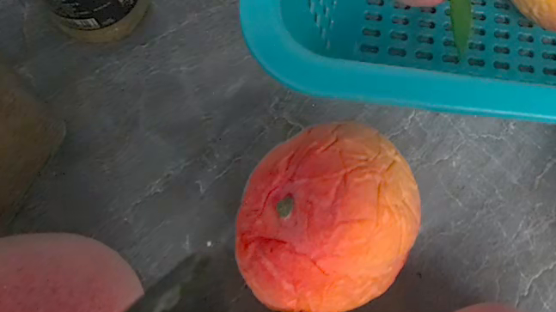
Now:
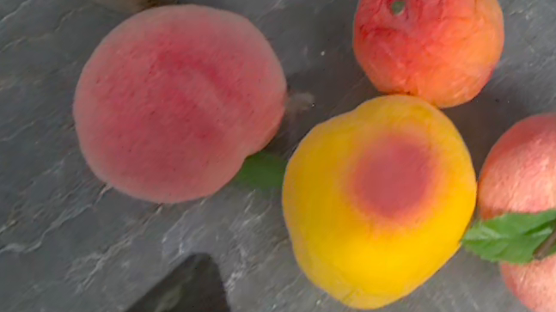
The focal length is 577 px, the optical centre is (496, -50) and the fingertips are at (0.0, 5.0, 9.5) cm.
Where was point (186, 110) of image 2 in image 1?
out of view
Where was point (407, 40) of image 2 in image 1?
[295, 255]
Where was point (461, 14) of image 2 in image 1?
[359, 215]
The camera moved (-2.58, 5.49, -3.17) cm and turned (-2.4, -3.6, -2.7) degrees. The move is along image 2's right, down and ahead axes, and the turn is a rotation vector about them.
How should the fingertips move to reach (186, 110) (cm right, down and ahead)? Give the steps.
Same point in image 1: out of view, so can't triangulate
Depth: about 20.7 cm
Right of the camera: about -11.1 cm
Down from the camera: about 5.4 cm
Offset = (right, down, depth) - fingertips = (-11.1, 5.4, 20.7) - (0.0, 5.0, 9.5) = (-11.1, 0.4, 11.2) cm
Between the fingers? no
